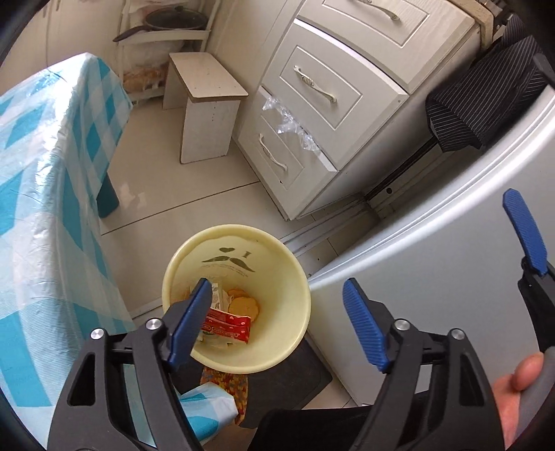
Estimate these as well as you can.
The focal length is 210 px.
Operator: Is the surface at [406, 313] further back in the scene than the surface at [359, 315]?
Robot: Yep.
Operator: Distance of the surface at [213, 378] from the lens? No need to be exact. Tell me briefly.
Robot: 35 cm, roughly.
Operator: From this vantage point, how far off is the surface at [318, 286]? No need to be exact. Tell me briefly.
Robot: Its depth is about 38 cm.
